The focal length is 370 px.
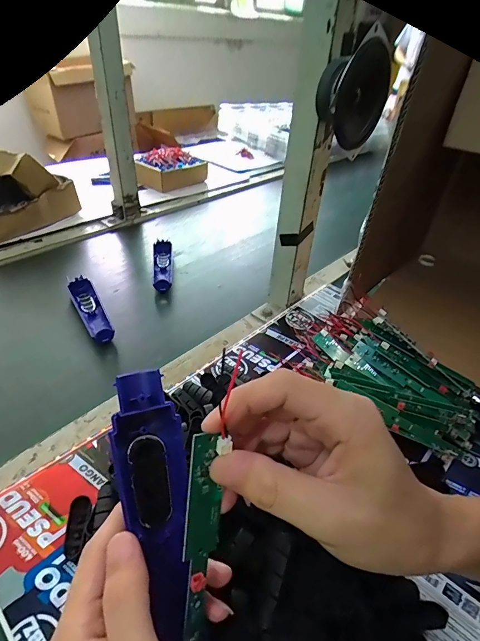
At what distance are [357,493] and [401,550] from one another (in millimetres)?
34

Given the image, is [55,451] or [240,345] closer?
[55,451]

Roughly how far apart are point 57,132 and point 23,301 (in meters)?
1.97

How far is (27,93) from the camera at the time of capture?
2.11 m

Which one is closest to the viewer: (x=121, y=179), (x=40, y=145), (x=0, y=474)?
(x=0, y=474)

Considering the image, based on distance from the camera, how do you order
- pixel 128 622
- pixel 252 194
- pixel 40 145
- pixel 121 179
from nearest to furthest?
pixel 128 622, pixel 121 179, pixel 252 194, pixel 40 145

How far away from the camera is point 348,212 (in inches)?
35.57

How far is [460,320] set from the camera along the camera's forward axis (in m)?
0.60

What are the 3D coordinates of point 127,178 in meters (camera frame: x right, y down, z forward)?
(-0.240, -0.304, 0.797)

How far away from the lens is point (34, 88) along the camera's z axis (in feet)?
6.79

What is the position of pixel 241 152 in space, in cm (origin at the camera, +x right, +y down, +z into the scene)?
(0.5, -61.4, 136.4)

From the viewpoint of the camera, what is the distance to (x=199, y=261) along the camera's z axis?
2.340ft

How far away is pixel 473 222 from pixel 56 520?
0.85 m

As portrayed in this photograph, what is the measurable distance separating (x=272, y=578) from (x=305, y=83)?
46.9 centimetres

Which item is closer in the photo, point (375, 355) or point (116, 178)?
point (375, 355)

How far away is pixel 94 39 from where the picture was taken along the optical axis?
0.65m

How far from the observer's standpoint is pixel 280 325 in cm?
55.2

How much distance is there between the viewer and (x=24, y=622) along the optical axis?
0.27 metres

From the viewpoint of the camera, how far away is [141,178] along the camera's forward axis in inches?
39.68

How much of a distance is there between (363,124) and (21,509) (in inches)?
20.09

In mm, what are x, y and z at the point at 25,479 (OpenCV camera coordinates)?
(-198, 146, 345)

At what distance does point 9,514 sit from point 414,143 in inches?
27.45

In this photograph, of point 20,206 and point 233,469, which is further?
point 20,206
